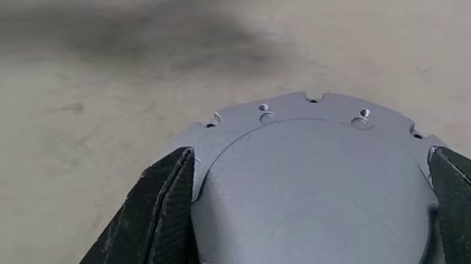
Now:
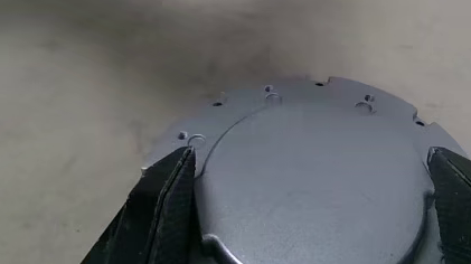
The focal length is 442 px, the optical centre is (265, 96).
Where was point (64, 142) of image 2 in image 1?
hidden
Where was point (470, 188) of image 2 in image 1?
on the gripper
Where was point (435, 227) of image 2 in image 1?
on the gripper
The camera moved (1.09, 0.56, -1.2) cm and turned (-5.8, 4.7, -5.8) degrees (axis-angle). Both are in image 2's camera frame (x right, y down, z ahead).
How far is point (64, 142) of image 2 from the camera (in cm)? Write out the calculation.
Same point in image 1: hidden, so can't triangulate
Depth ≈ 16.1 cm
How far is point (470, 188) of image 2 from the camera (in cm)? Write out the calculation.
Same point in image 1: it moves with the camera, so can't triangulate
Depth ≈ 8.4 cm
